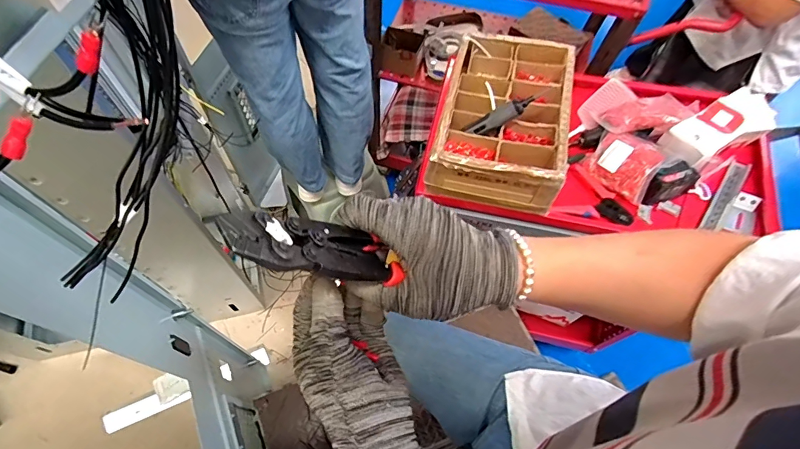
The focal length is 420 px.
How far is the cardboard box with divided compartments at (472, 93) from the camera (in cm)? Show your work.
Edges: (519, 38), (489, 205)
Actual span: about 37.1 cm
Apparent span = sqrt((519 - 489)^2 + (205 - 38)^2) = 170 px
Depth = focal length * actual span / apparent span = 420 * 37.1 / 170 = 91.7 cm
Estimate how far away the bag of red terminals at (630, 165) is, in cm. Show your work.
Edges: (589, 155), (646, 189)
Actual span: about 14.4 cm
Apparent span = sqrt((646 - 589)^2 + (189 - 155)^2) = 66 px
Depth = focal length * actual span / apparent span = 420 * 14.4 / 66 = 91.6 cm
